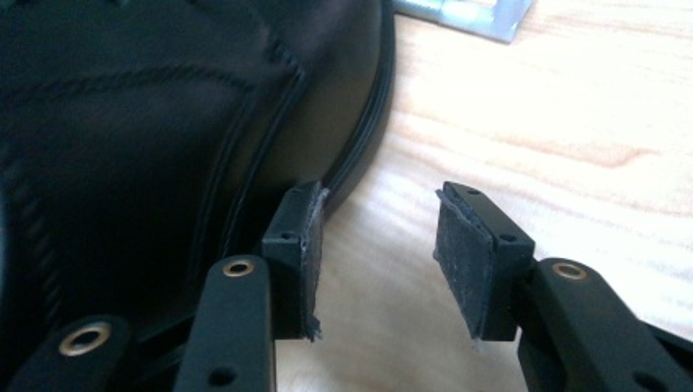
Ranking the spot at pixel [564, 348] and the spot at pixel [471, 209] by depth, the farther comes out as the spot at pixel [471, 209].
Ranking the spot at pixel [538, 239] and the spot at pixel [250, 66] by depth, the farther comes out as the spot at pixel [538, 239].
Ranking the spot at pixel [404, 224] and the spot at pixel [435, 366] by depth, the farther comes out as the spot at pixel [404, 224].
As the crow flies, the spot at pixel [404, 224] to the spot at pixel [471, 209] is 0.049 m.
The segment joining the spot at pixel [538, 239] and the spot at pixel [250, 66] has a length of 0.109 m.
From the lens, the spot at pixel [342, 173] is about 0.135 m away.
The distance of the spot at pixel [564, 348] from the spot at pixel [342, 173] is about 0.094 m.
